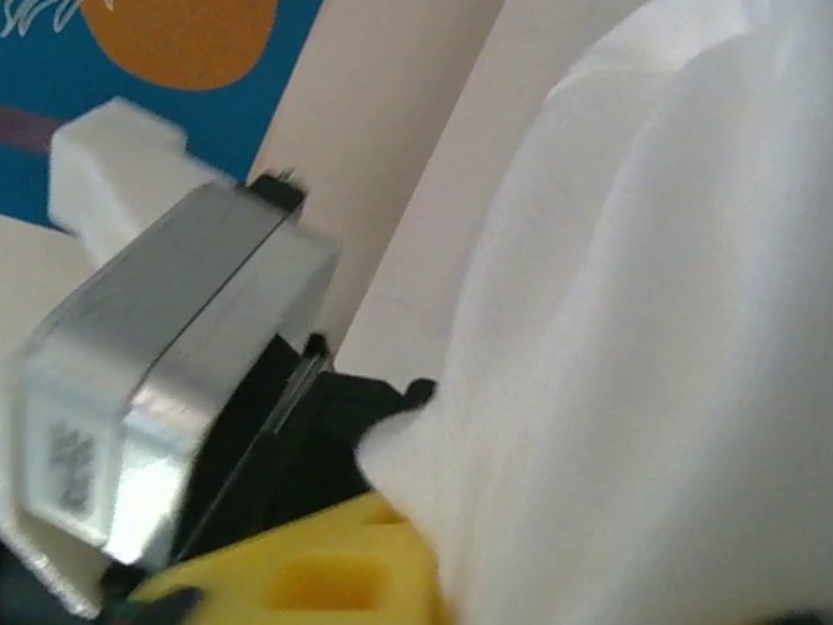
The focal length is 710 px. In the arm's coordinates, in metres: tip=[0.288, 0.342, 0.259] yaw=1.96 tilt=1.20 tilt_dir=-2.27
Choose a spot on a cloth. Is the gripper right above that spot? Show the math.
Cloth: pixel (738, 279)
Spot straight below the gripper: right of the image
Gap right in the image ≈ 0.047 m (as if seen from straight overhead; perspective puts the point's pixel left of the landing spot)
Gap up in the image ≈ 0.014 m
Image right, in the arm's axes = (cos(yaw), sin(yaw)) = (cos(1.96), sin(1.96)) = (-0.379, 0.925)
Image up, in the arm's axes = (-sin(yaw), cos(yaw)) = (-0.925, -0.379)
Move = gap right · image right + gap up · image up = 0.047 · (-0.379, 0.925) + 0.014 · (-0.925, -0.379) = (-0.031, 0.038) m
Goal = tip + move = (0.288, 0.342) + (-0.031, 0.038) = (0.257, 0.380) m
Distance to move = √((-0.031)² + 0.038²) = 0.049 m
Lined up (within 0.02 m)? 0.049 ≥ 0.02, so no
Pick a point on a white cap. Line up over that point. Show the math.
White cap: pixel (684, 297)
Spot straight below the gripper: right of the image
Gap right in the image ≈ 0.042 m (as if seen from straight overhead; perspective puts the point's pixel left of the landing spot)
Gap up in the image ≈ 0.014 m
Image right, in the arm's axes = (cos(yaw), sin(yaw)) = (cos(1.96), sin(1.96)) = (-0.379, 0.925)
Image up, in the arm's axes = (-sin(yaw), cos(yaw)) = (-0.925, -0.379)
Move = gap right · image right + gap up · image up = 0.042 · (-0.379, 0.925) + 0.014 · (-0.925, -0.379) = (-0.029, 0.034) m
Goal = tip + move = (0.288, 0.342) + (-0.029, 0.034) = (0.259, 0.376) m
Distance to move = √((-0.029)² + 0.034²) = 0.045 m
Lined up before moving (within 0.02 m)? 0.045 ≥ 0.02, so no
